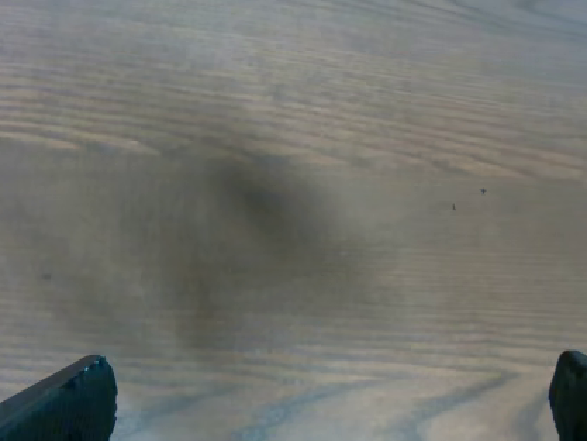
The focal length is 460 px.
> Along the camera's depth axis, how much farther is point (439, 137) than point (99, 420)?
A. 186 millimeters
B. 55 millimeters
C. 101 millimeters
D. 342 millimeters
D.
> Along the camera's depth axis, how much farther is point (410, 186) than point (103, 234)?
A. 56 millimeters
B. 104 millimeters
A.
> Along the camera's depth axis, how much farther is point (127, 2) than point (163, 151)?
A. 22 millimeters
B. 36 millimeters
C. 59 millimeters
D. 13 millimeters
C.
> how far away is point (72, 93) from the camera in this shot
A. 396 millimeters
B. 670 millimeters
A.
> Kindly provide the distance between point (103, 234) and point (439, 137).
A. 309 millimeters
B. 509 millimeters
A.
